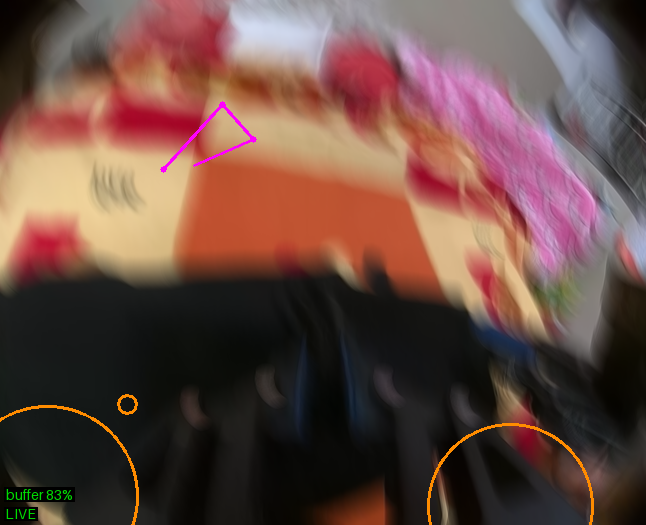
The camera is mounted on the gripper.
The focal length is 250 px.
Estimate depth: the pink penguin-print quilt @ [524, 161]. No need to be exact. Approximately 69 cm
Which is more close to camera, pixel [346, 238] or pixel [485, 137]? Pixel [346, 238]
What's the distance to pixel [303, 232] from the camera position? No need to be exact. Approximately 22 cm
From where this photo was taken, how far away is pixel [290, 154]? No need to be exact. Approximately 25 cm
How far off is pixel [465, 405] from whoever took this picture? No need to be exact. Approximately 6 cm
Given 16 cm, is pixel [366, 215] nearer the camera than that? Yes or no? No
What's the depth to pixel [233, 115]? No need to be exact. Approximately 22 cm
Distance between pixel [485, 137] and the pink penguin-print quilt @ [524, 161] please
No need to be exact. Approximately 22 cm
